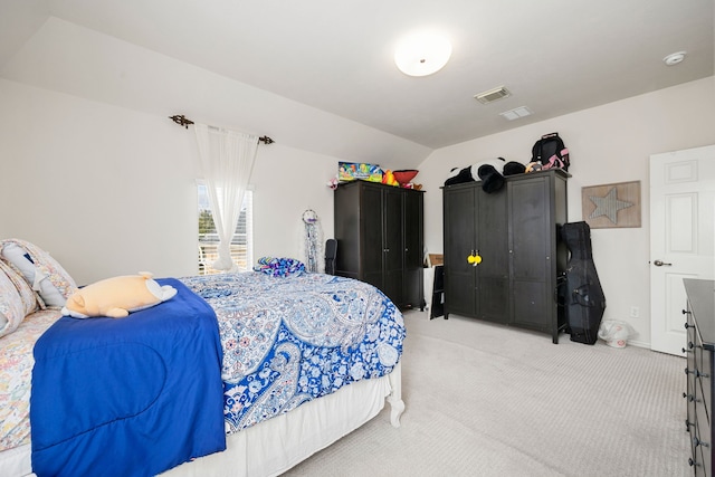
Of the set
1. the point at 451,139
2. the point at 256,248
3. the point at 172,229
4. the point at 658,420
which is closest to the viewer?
the point at 658,420

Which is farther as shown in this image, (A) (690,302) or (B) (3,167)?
(B) (3,167)

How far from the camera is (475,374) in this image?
8.53 ft

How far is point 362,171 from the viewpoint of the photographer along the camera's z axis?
4465 millimetres

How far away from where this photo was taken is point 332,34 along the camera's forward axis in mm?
2184

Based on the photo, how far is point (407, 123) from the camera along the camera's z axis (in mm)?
3900

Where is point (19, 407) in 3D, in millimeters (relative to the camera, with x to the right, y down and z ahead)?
(-1047, 523, 915)

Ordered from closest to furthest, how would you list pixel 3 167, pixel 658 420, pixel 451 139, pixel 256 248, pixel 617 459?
pixel 617 459, pixel 658 420, pixel 3 167, pixel 256 248, pixel 451 139

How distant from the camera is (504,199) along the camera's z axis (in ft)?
12.2

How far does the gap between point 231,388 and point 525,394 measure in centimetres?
215

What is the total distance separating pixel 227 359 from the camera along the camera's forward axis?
49.9 inches

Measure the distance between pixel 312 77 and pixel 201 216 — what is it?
6.12ft

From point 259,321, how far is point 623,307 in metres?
4.00

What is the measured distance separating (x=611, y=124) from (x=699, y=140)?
743 millimetres

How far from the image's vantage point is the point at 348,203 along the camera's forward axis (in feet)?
13.7

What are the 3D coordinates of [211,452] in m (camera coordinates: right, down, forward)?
(-0.58, 0.85, 1.17)

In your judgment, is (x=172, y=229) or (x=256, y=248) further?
(x=256, y=248)

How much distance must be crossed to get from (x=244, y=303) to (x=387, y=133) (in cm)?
343

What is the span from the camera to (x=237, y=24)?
2068mm

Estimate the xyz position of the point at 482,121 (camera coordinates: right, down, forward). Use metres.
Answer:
(1.62, -1.53, 3.84)

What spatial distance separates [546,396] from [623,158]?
2823 mm

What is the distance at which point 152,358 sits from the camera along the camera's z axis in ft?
3.62

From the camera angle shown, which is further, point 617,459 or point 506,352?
point 506,352
